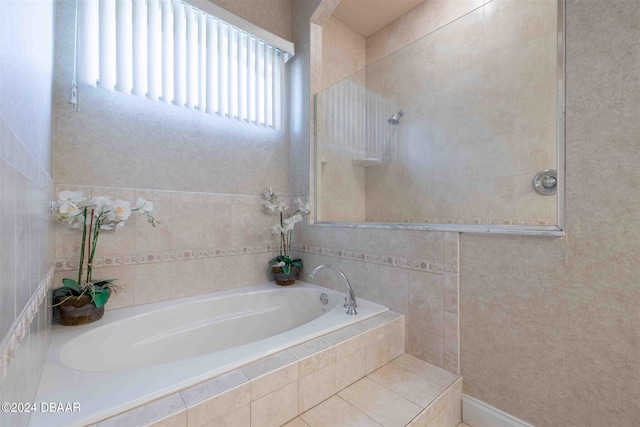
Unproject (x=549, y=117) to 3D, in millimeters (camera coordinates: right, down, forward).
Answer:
(1156, -483, 1342)

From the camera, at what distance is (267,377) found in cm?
89

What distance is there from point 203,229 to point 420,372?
1.50m

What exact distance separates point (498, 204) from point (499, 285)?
782mm

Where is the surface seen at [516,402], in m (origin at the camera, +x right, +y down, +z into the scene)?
(0.80, 0.76, 1.08)

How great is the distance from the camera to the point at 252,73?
6.63ft

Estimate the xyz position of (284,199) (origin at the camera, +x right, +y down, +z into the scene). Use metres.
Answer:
(-0.29, -0.11, 2.19)

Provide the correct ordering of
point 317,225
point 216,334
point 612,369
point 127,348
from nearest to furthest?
point 612,369
point 127,348
point 216,334
point 317,225

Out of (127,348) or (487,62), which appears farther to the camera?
(487,62)

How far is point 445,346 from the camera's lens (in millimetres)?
1276

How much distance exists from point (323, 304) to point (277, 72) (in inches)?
72.6

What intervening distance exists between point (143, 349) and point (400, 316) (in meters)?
1.33

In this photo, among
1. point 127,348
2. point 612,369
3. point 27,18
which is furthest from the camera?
point 127,348

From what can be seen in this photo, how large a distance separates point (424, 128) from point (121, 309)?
239 centimetres

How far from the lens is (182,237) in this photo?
1.70 metres

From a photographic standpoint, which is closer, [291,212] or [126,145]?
[126,145]

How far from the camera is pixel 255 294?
180 cm

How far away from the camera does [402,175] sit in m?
2.27

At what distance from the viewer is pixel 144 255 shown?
157 centimetres

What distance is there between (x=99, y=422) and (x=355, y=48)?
10.1ft

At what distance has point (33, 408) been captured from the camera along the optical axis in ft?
2.26

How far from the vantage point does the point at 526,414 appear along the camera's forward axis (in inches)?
41.6

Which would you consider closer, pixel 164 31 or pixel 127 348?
pixel 127 348
